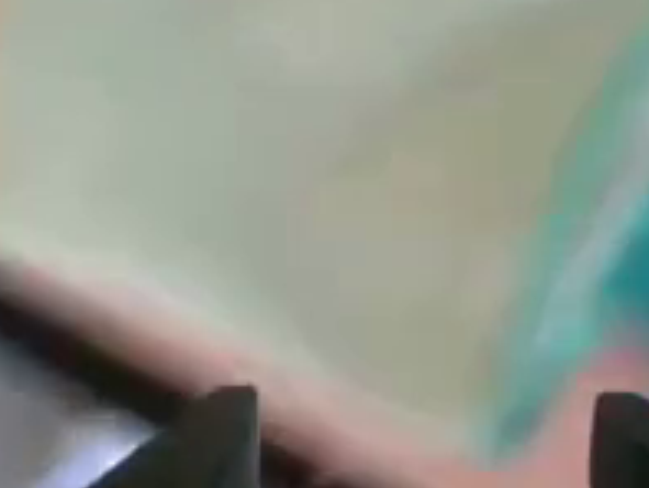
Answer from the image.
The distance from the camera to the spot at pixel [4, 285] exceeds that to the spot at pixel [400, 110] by 6.4 centimeters.
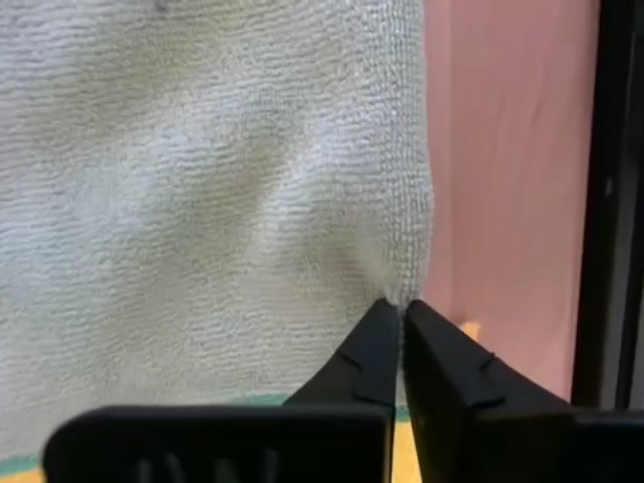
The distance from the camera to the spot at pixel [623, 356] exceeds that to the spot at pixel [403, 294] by 3.3 centimeters.
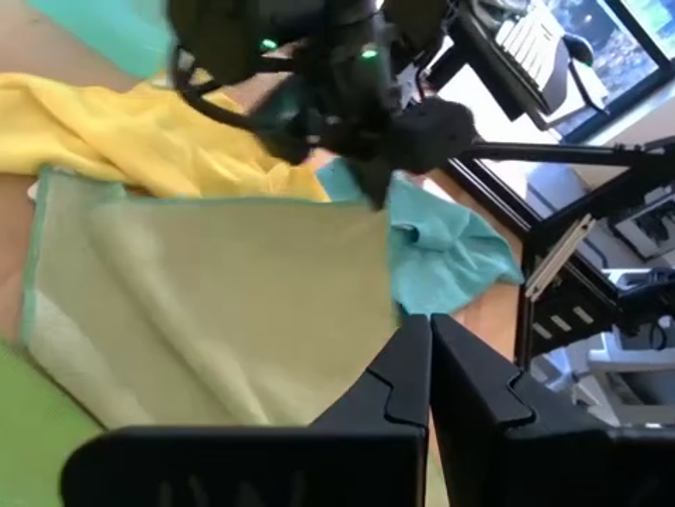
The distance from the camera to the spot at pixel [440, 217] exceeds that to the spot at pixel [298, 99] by 28.9 centimeters.
